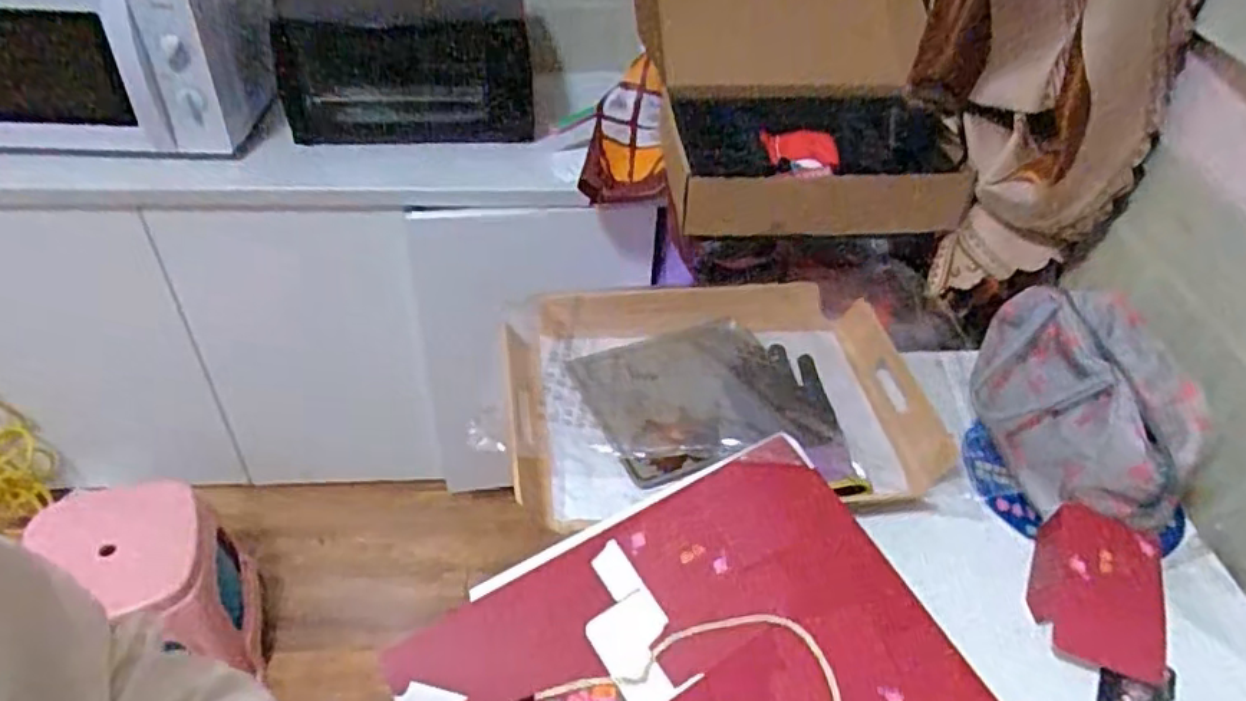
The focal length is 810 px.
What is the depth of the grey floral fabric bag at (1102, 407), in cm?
78.8
